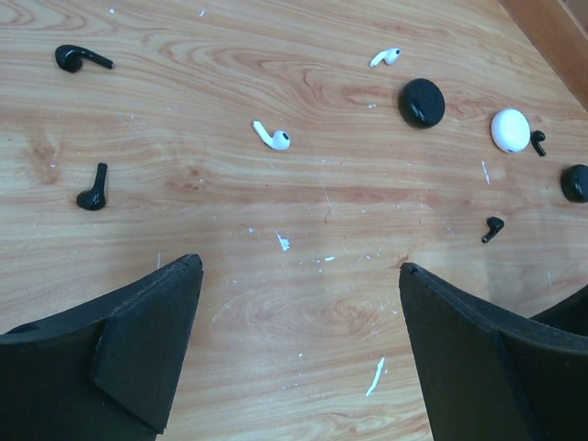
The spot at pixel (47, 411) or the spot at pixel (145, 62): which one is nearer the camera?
Comparing the spot at pixel (47, 411) and the spot at pixel (145, 62), the smaller distance from the camera belongs to the spot at pixel (47, 411).

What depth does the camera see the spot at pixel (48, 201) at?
The range from the camera to the spot at pixel (48, 201) is 22.0 centimeters.

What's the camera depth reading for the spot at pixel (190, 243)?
Measured from the camera, the spot at pixel (190, 243) is 25.2 centimeters away.

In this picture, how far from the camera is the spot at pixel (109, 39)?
From the lens, the spot at pixel (109, 39) is about 24.8 centimeters away.

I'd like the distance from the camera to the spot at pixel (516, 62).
The spot at pixel (516, 62) appears at a camera distance of 44.5 centimeters.

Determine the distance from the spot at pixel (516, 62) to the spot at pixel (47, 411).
The estimated distance from the spot at pixel (47, 411) to the spot at pixel (516, 62) is 54.9 centimeters.

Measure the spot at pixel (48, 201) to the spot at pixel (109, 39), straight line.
The actual distance between the spot at pixel (48, 201) and the spot at pixel (109, 39) is close to 12.0 centimeters.

